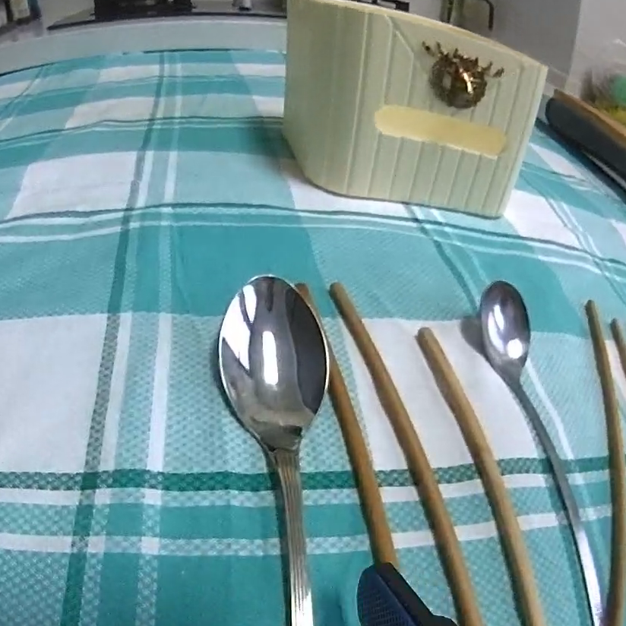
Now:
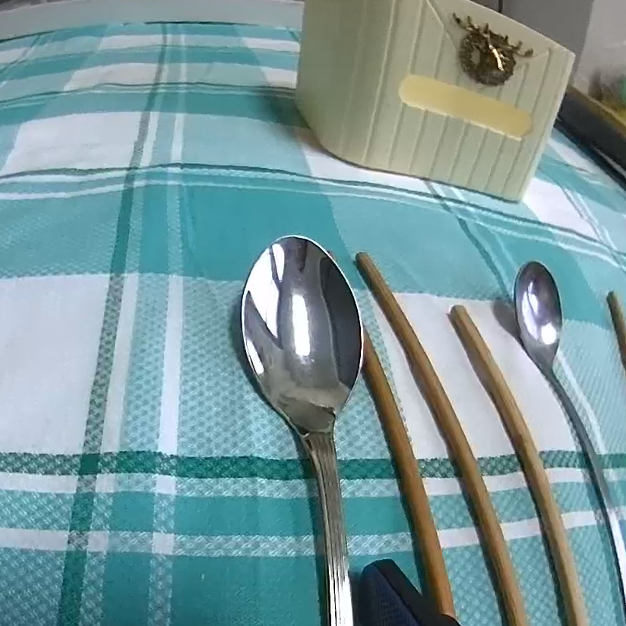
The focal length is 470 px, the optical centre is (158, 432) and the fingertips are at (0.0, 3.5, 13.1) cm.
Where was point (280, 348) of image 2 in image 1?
[251, 378]
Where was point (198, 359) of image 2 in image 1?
[183, 389]
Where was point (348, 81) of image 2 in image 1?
[326, 114]
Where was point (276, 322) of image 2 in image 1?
[247, 355]
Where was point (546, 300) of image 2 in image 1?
[513, 317]
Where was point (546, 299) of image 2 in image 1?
[513, 316]
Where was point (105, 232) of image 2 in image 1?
[104, 273]
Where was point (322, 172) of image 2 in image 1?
[304, 203]
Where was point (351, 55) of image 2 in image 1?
[327, 90]
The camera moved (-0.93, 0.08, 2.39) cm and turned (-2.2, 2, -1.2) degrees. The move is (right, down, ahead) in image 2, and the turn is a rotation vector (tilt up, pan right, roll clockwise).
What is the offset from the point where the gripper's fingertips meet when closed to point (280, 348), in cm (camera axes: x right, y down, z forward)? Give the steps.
Match in image 1: (251, 378)
Lens distortion: small
Corrected for the turn = (251, 378) rotated by (2.2, -2, 1.2) degrees = (236, 362)
Parallax in x = 236 − 280 = -44 px
Pixels from centre = 236 − 158 = 78 px
Depth = (focal length × move right − pixels from centre × move ahead) / parallax = (470 × (-0.93) − 78 × 2.39) / (-44) = (-437.1 − 186.42) / (-44) = -623.52 / (-44) = 14.2 cm
Right of the camera = (x − centre x) × depth / focal length = (280 − 158) × 14.2 / 470 = 3.7 cm
Down from the camera = (y − centre y) × depth / focal length = (348 − 432) × 14.2 / 470 = -2.5 cm
From the fingertips = (right, down, depth) − fingertips = (3.7, -2.5, 14.2) − (0.0, 3.5, 13.1) = (3.7, -6.0, 1.1) cm
Between the fingers? no
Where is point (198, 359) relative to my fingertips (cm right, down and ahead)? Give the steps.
Match in image 1: (183, 389)
Lens distortion: small
Corrected for the turn = (183, 389) rotated by (2.2, -2, 1.2) degrees = (168, 371)
Parallax in x = 168 − 198 = -30 px
Pixels from centre = 168 − 158 = 10 px
Depth = (focal length × move right − pixels from centre × move ahead) / parallax = (470 × (-0.93) − 10 × 2.39) / (-30) = (-437.1 − 23.9) / (-30) = -461 / (-30) = 15.4 cm
Right of the camera = (x − centre x) × depth / focal length = (198 − 158) × 15.4 / 470 = 1.3 cm
Down from the camera = (y − centre y) × depth / focal length = (359 − 432) × 15.4 / 470 = -2.4 cm
From the fingertips = (right, down, depth) − fingertips = (1.3, -2.4, 15.4) − (0.0, 3.5, 13.1) = (1.3, -5.9, 2.3) cm
Between the fingers? no
